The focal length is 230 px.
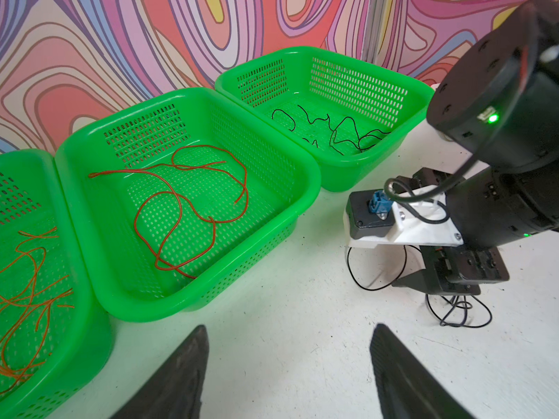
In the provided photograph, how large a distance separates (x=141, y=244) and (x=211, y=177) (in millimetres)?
154

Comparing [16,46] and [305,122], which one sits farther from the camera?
[305,122]

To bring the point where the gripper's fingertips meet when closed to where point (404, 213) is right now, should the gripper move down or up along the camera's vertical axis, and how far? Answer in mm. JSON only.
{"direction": "up", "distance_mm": 46}

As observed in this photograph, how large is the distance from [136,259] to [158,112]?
276 millimetres

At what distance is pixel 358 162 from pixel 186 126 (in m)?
0.362

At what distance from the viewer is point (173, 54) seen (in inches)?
17.69

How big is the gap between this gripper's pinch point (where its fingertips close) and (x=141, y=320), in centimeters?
16.5

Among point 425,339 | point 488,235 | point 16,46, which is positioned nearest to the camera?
point 488,235

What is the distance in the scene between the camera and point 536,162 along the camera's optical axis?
0.124m

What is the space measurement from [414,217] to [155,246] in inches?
13.48

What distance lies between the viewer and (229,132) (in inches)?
17.18

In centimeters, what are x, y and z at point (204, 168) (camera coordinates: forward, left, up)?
(44.1, 13.7, 7.2)

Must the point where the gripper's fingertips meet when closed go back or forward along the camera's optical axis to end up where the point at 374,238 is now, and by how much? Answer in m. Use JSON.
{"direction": "forward", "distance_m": 0.097}

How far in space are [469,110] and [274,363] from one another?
0.269m

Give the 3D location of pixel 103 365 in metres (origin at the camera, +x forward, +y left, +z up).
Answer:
(0.272, 0.194, -0.162)

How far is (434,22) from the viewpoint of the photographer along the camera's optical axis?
0.550 metres

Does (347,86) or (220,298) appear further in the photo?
(347,86)

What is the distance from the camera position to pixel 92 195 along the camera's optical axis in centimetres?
33.4

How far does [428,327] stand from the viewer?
10.27 inches

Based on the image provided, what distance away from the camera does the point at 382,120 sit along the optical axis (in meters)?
0.471

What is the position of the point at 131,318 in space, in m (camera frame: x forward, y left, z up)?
(0.204, 0.124, -0.085)

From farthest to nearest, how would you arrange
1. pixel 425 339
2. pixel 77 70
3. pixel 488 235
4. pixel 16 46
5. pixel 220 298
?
pixel 77 70
pixel 16 46
pixel 220 298
pixel 425 339
pixel 488 235

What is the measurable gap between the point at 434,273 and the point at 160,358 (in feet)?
0.979

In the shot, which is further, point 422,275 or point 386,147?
point 386,147

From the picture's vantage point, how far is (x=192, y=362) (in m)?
0.084

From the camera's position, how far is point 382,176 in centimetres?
40.6

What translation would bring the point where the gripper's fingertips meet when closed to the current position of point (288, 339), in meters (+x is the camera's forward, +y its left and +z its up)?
(0.175, -0.007, -0.089)
